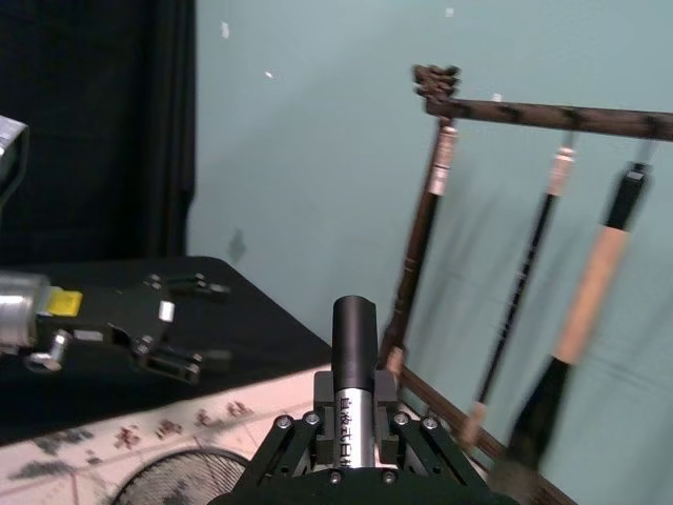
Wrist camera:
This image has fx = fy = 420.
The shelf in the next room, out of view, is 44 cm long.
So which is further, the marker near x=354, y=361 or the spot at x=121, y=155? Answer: The spot at x=121, y=155
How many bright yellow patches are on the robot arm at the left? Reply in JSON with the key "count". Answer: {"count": 1}
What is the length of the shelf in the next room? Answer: The shelf in the next room is 44 cm long.
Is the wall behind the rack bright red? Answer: No, it's pale blue-green.
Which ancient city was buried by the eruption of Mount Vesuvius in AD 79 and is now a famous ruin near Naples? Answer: Pompeii
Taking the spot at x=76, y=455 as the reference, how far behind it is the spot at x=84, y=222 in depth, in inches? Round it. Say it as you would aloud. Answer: Twenty-one inches
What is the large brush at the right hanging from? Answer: It is hanging from the dark wooden bar of the rack.
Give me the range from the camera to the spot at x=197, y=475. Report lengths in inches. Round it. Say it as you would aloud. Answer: Ten inches
